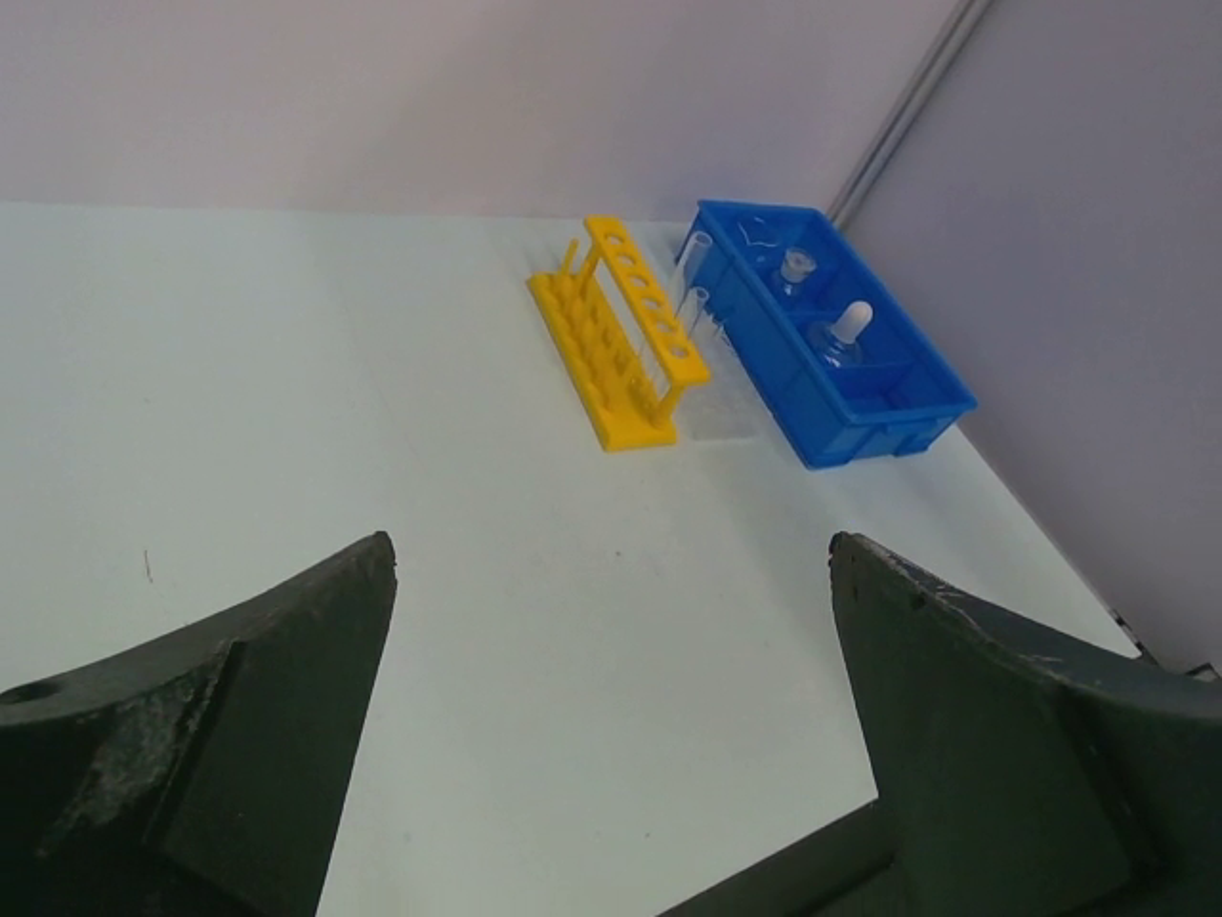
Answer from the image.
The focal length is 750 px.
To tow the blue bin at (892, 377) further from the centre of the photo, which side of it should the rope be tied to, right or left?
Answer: right
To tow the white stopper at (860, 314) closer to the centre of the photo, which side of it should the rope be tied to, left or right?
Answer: left
